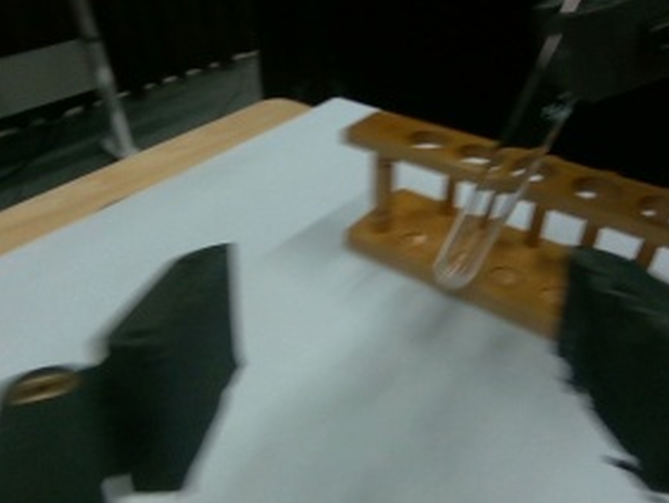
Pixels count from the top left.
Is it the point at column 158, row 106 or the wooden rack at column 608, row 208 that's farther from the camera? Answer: the point at column 158, row 106
